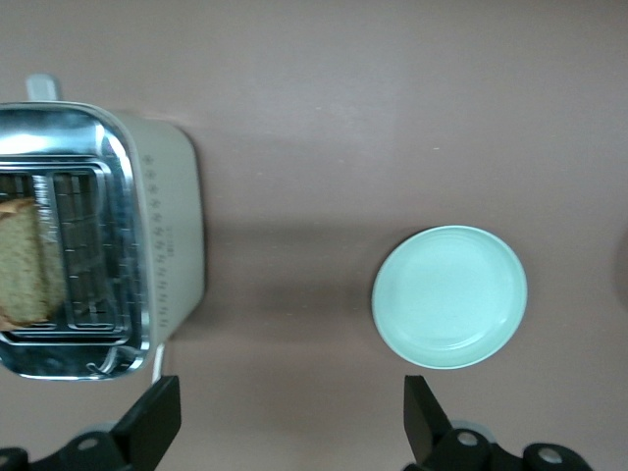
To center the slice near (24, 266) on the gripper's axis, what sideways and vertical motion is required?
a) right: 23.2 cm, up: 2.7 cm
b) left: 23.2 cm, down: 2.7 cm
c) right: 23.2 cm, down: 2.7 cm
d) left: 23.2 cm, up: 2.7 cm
d)
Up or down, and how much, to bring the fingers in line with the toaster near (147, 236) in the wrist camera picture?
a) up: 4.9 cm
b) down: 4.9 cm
a)
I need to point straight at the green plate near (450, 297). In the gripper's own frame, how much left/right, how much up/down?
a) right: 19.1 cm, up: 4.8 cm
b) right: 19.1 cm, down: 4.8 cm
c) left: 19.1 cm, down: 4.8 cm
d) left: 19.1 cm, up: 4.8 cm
b)
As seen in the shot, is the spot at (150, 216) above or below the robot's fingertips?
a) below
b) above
b)
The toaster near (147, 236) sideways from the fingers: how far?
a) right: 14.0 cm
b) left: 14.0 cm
b)
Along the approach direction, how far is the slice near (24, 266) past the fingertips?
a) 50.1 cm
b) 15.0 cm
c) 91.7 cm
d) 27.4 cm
b)
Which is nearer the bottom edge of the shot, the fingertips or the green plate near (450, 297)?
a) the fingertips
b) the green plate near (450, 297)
a)
